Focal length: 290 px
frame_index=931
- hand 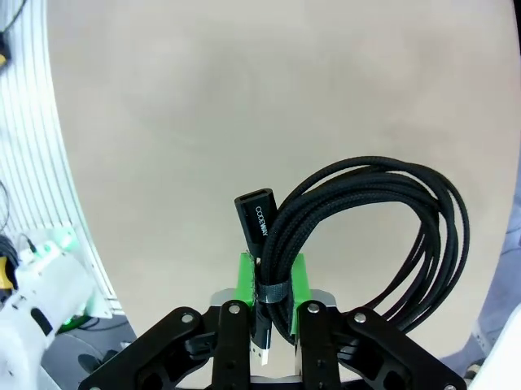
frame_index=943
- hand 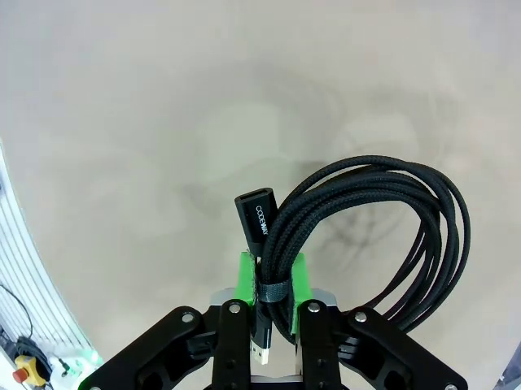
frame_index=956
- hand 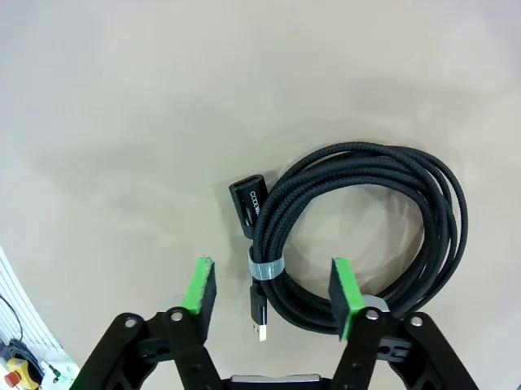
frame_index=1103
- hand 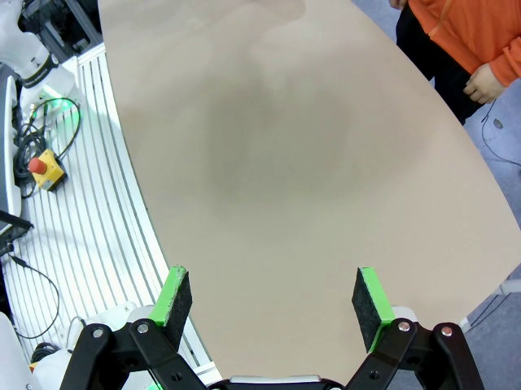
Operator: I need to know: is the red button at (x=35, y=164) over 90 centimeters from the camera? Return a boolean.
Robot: False
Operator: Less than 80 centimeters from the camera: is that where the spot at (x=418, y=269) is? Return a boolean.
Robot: True
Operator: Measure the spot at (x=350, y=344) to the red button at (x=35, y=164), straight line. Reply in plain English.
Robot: Close to 76.0 centimeters.
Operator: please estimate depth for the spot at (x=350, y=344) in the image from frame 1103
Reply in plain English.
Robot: The spot at (x=350, y=344) in the image from frame 1103 sits about 38.9 centimeters away.
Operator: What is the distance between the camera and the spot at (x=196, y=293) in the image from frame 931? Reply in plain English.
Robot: Looks like 38.2 centimeters.
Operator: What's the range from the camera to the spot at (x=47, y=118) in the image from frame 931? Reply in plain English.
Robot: Roughly 43.5 centimeters from the viewpoint.
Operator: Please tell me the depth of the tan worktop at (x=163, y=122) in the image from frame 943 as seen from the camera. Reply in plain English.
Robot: Estimated at 19.9 centimeters.
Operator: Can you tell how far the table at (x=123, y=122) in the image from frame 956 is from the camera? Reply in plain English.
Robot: Its depth is about 14.9 centimeters.
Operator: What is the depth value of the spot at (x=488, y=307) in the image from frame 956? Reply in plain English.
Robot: Depth: 18.7 centimeters.
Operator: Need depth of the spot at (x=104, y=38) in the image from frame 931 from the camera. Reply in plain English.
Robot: Looks like 26.0 centimeters.
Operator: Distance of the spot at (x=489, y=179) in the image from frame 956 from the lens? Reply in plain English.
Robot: Looks like 14.8 centimeters.
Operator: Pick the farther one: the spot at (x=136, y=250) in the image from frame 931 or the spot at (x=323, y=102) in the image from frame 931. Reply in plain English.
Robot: It would be the spot at (x=136, y=250) in the image from frame 931.
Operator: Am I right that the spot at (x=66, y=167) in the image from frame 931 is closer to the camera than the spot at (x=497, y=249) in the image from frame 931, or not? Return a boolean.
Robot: False
